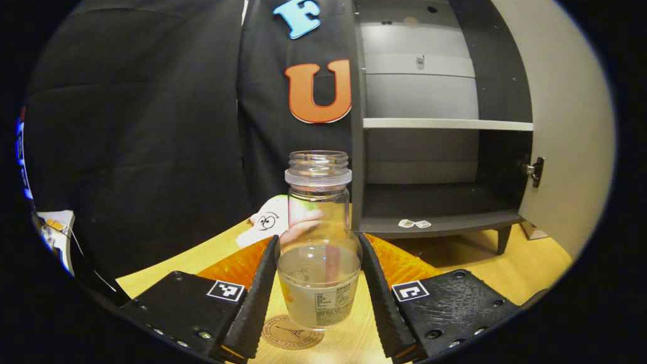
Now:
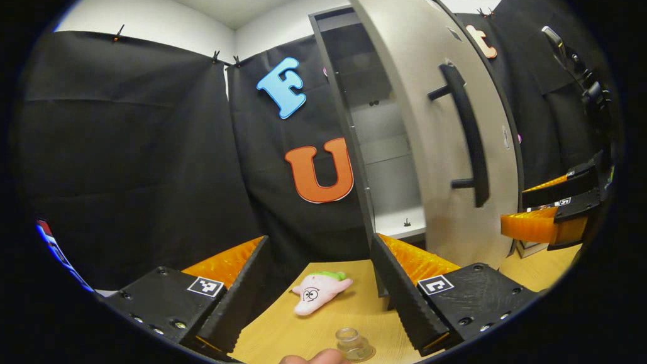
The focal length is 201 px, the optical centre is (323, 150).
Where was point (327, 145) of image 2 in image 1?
[331, 65]
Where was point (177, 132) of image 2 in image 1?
[183, 39]
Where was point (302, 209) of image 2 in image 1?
[290, 127]
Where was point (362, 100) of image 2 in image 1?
[375, 18]
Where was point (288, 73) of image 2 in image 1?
[307, 3]
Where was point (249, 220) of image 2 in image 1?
[232, 134]
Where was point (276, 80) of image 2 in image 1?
[294, 7]
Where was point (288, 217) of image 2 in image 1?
[273, 138]
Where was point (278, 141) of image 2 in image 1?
[282, 58]
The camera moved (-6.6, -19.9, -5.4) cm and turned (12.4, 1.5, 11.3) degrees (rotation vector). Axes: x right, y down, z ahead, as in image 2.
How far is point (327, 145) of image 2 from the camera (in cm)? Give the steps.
In image 1: (331, 65)
Lens distortion: too large to triangulate
Estimated depth ≈ 88.1 cm
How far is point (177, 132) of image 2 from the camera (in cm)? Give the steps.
In image 1: (183, 39)
Lens distortion: too large to triangulate
Estimated depth ≈ 72.4 cm
